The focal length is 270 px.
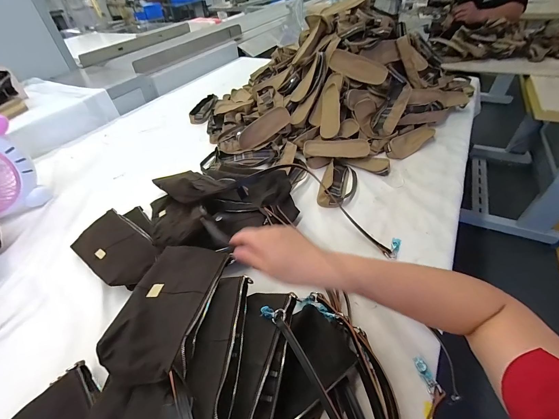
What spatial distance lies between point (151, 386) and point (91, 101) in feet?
3.500

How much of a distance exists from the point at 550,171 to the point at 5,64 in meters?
2.524

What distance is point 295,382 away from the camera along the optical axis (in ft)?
1.216

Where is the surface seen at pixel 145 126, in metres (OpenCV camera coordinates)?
(-0.500, -0.307, 1.013)

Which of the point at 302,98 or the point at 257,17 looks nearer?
the point at 302,98

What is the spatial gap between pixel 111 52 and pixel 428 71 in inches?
57.54

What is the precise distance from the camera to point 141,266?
53.9 cm

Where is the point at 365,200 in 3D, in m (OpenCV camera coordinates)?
(0.212, -0.021, 0.671)

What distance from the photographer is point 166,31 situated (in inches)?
64.81

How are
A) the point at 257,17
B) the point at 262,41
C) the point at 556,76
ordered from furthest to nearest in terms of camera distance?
the point at 257,17 > the point at 262,41 > the point at 556,76

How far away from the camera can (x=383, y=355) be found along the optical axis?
416 millimetres

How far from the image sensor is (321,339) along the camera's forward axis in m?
0.386

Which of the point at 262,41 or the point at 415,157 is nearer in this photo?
the point at 415,157

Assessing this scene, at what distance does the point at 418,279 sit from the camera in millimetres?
322

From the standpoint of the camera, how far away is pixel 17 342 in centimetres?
46.3

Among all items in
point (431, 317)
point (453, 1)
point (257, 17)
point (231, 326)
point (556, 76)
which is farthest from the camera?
point (257, 17)

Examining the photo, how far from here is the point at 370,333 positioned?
43.4 centimetres

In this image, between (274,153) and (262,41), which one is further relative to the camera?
(262,41)

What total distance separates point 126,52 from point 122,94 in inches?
20.55

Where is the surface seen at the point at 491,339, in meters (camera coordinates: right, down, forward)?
(0.224, 0.138, 0.284)

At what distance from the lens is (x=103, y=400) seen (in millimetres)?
312

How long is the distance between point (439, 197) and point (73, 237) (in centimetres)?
87.7

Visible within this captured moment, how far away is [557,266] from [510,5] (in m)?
1.216
